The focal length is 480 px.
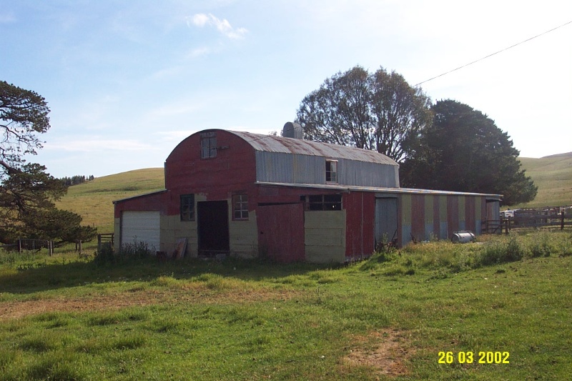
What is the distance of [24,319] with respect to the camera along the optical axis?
11.0 m

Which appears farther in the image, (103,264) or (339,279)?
(103,264)

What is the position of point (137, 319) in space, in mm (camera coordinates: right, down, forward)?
(-3232, 2804, 10516)

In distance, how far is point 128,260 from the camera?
2341 cm

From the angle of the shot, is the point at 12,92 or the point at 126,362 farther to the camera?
the point at 12,92

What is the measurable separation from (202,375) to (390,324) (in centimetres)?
367

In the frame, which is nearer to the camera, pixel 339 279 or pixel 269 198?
pixel 339 279

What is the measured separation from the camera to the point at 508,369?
6.04m

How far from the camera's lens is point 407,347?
7316mm

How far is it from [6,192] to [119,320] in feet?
88.9

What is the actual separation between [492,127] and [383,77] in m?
12.5

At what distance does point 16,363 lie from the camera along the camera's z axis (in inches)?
289

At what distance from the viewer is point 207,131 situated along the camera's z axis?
82.6ft

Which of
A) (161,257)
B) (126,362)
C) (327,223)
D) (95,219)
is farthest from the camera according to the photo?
(95,219)

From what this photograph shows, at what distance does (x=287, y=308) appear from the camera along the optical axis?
10.7m

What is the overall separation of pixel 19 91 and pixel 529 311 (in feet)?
110

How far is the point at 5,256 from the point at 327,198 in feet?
58.1

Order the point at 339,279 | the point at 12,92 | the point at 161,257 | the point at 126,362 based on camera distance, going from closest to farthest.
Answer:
the point at 126,362
the point at 339,279
the point at 161,257
the point at 12,92

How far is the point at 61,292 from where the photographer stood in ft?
51.3

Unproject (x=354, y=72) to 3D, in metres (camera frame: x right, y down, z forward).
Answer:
(7.53, -12.87, 52.66)

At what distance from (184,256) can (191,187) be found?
11.8 ft

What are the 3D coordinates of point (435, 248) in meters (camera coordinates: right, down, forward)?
(5.97, 2.31, 19.23)

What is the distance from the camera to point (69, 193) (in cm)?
7975
